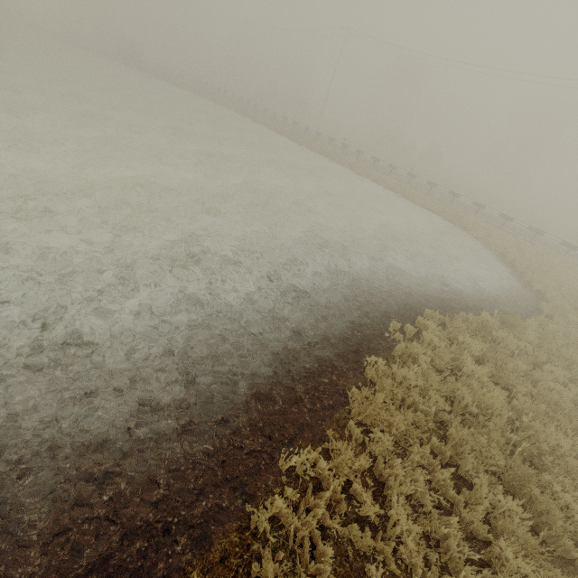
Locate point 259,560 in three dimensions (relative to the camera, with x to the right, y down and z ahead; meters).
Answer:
(-0.34, 3.12, 3.32)

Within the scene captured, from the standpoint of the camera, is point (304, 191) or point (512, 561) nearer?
point (512, 561)

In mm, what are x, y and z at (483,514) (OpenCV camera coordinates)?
(2699, 3125, 4008)

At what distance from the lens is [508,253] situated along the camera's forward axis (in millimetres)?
16484

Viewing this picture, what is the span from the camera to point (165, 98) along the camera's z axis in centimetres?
3066

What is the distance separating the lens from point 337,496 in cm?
396

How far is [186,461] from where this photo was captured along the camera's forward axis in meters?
3.94

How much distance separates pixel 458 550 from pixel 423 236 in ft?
48.1

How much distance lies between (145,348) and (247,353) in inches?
73.9

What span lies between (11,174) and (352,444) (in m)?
13.0

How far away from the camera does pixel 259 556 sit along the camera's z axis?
3344mm

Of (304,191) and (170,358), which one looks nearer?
(170,358)

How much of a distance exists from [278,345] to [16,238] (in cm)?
683

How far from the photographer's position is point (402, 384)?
569cm

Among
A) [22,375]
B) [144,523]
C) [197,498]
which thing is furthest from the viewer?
[22,375]

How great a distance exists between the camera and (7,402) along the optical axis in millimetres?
3992

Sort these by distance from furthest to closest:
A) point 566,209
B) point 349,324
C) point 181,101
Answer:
point 566,209
point 181,101
point 349,324

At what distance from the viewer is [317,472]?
4168 mm

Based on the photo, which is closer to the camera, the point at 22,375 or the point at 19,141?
the point at 22,375

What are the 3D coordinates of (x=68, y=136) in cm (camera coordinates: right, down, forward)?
(-1085, -747, 1420)

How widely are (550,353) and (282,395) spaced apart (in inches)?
304
